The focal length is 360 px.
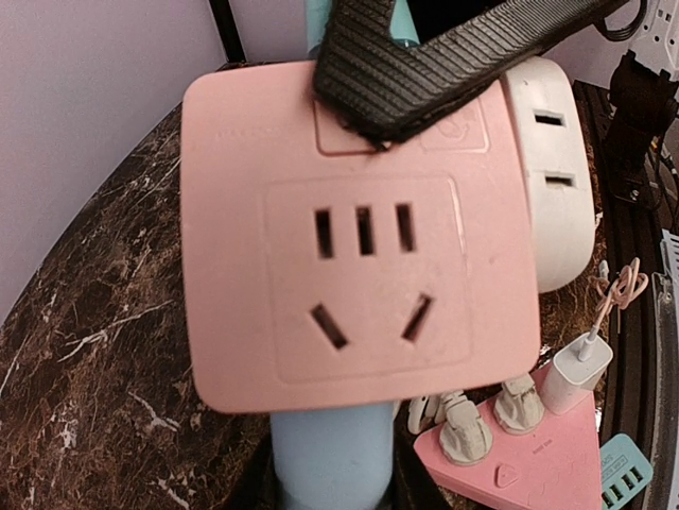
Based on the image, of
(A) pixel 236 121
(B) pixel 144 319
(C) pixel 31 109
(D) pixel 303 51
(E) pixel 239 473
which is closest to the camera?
(A) pixel 236 121

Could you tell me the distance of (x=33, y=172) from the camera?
0.411 m

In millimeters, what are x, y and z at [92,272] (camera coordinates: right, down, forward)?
(-304, 21, 398)

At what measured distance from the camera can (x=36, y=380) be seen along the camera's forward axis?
31.7 cm

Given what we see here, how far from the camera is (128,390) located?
302 mm

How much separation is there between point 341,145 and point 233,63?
2.685 ft

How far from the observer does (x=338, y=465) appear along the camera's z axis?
6.9 cm

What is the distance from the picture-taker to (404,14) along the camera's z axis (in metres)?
0.064

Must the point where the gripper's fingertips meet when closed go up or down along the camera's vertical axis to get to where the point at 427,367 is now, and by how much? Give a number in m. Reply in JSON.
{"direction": "up", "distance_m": 0.037}

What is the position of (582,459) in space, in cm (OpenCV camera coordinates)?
(15.9, 12.8, 16.6)

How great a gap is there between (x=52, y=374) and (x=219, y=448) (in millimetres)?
237

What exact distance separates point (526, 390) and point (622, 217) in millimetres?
288

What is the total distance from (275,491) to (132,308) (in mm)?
350

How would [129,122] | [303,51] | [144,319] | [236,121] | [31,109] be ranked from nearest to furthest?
[236,121] → [144,319] → [31,109] → [129,122] → [303,51]

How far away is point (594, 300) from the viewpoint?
11.12 inches

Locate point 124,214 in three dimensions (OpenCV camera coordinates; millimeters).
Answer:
(-288, -59, 452)

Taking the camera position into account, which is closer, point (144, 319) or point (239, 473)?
point (239, 473)

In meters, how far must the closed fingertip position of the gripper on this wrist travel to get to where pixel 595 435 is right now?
0.200

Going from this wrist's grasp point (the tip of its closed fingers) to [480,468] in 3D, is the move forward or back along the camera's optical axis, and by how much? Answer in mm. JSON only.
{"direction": "forward", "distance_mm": 93}

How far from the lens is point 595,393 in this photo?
0.771 ft

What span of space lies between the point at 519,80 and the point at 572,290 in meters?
0.312

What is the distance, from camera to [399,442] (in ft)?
0.277

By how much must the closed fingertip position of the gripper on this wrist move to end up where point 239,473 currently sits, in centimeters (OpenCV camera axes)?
(-7.5, 11.9, 15.8)

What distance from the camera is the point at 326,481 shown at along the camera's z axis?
6.9 cm

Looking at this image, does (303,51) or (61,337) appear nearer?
(61,337)

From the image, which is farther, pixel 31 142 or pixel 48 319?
pixel 31 142

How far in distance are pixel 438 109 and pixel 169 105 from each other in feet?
2.355
